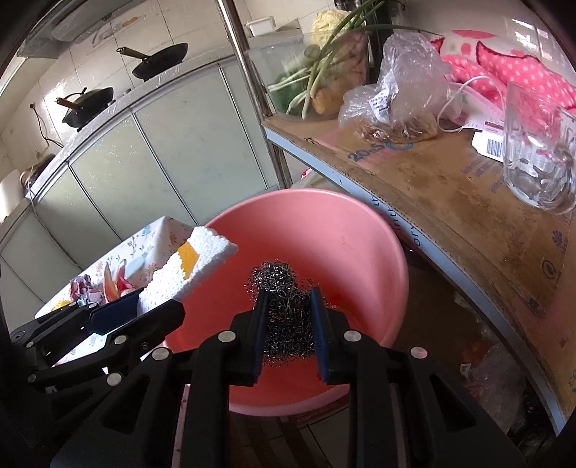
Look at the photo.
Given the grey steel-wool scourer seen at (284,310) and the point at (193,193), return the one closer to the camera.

The grey steel-wool scourer seen at (284,310).

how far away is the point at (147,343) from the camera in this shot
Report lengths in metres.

Approximately 0.086 metres.

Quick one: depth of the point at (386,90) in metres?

Approximately 0.160 metres.

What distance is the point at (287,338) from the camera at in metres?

Approximately 0.116 metres.

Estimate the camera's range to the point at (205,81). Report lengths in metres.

Approximately 0.673 metres.

